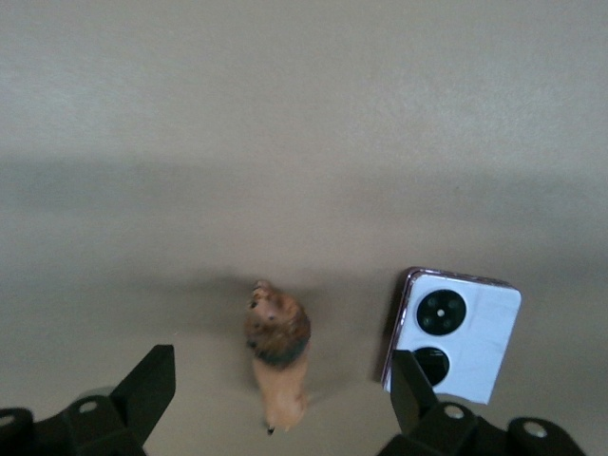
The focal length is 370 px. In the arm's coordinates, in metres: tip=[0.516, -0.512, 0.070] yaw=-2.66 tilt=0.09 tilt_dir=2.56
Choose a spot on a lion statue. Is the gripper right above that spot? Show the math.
Lion statue: at (278, 352)
Where the gripper would land: (284, 350)
Gap right in the image ≈ -0.003 m
Gap up in the image ≈ -0.001 m
Image right, in the arm's axes = (cos(yaw), sin(yaw)) = (cos(-2.66), sin(-2.66)) = (-0.886, -0.463)
Image up, in the arm's axes = (-sin(yaw), cos(yaw)) = (0.463, -0.886)
Move = gap right * image right + gap up * image up = -0.003 * (-0.886, -0.463) + (-0.001) * (0.463, -0.886) = (0.002, 0.002) m
Goal = tip + move = (0.516, -0.512) + (0.002, 0.002) = (0.518, -0.510) m
Distance to move = sqrt(0.002^2 + 0.002^2) = 0.003 m
Lined up (within 0.02 m)? 0.003 < 0.02, so yes
